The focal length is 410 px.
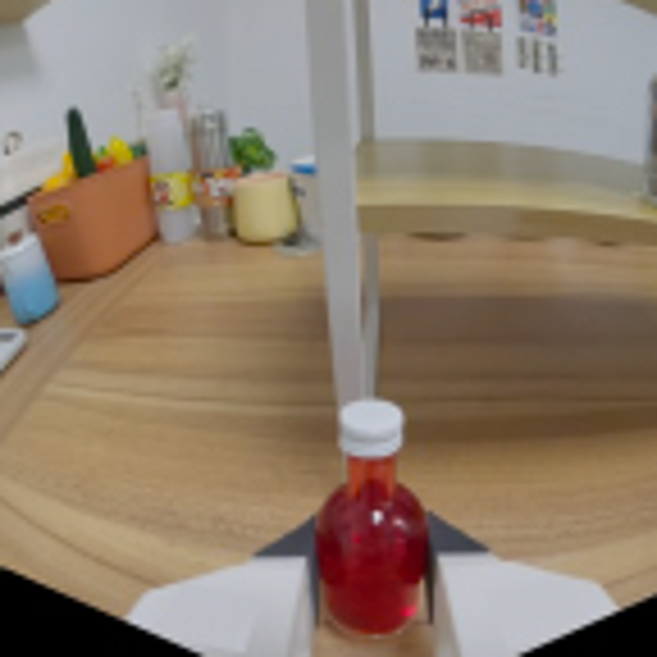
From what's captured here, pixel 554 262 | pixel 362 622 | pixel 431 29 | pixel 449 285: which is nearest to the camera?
pixel 362 622

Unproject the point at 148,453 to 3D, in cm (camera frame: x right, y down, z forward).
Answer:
(-12.4, 8.5, 24.2)

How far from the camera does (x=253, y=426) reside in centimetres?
26.0

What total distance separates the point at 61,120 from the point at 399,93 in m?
1.44

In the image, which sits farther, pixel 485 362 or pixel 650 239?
pixel 485 362

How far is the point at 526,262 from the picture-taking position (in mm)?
444

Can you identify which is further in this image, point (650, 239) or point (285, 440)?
point (285, 440)

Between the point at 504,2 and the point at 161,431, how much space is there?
2086 mm

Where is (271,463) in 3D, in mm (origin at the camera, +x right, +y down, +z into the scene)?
(-36, 82, 232)

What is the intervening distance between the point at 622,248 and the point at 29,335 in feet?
2.78

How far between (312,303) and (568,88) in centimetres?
192.1

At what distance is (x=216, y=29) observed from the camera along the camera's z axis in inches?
56.14

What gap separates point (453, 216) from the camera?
0.12 metres

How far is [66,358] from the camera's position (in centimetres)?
34.8

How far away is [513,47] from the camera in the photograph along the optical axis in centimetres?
136.2

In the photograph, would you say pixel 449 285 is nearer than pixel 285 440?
No

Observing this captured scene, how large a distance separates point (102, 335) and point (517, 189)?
1.334ft

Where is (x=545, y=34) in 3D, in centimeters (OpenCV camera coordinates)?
(99.4, -141.7, 127.7)

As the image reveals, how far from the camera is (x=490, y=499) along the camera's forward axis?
193mm

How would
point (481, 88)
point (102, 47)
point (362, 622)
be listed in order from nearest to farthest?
point (362, 622) → point (102, 47) → point (481, 88)

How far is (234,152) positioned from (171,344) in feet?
3.36

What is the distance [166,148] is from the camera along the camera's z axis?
52.1 cm

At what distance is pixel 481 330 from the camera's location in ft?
1.08
